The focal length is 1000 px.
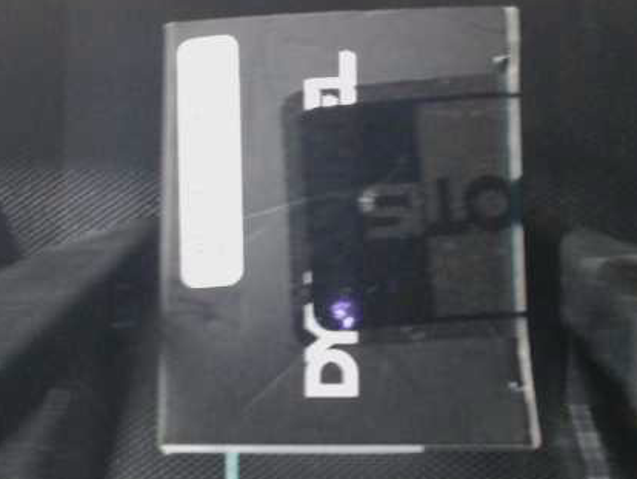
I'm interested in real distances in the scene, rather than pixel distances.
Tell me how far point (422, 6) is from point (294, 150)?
0.244 ft

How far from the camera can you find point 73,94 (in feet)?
0.65

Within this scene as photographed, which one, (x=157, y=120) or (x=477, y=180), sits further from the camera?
(x=157, y=120)

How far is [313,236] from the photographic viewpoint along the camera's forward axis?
129 mm

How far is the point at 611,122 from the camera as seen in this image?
0.19 meters

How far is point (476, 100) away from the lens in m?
0.13

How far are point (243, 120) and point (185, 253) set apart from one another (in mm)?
19

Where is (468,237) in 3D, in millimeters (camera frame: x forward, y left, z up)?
(128, -19, 0)

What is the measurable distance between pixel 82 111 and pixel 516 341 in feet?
0.35

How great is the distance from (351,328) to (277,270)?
0.040 ft

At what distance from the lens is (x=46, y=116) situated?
0.20m

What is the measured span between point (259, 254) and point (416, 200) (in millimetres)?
21

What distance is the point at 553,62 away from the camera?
0.19m

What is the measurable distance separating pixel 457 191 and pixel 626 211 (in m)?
0.07

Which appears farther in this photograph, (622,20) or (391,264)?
(622,20)

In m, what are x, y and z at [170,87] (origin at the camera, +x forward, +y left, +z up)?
(0.137, 0.020, 0.021)

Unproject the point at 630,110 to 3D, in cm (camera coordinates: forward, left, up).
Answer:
(18.6, -5.8, 2.4)

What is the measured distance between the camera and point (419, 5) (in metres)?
0.19

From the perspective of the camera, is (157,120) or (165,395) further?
(157,120)

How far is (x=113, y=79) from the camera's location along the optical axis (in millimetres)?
197

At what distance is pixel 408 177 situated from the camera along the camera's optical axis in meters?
0.13
